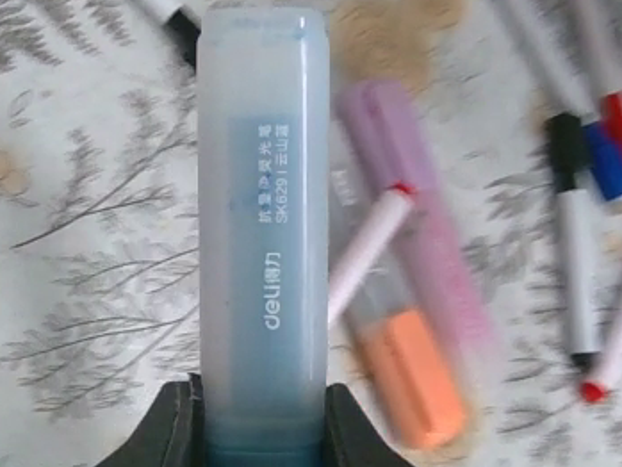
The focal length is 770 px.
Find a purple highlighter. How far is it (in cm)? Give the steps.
Location: (375, 107)
Edge pixels: (363, 82), (483, 367)
Apparent size = √((483 - 363)² + (367 - 82)²) = 309 px
Real size ≈ 11.2 cm
Depth = focal length × real size / apparent size = 770 × 11.2 / 309 = 27.9 cm
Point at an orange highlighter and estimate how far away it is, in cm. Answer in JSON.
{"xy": [416, 385], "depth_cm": 25.1}
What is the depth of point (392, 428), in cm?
26.2
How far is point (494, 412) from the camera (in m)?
0.281
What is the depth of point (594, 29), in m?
0.339
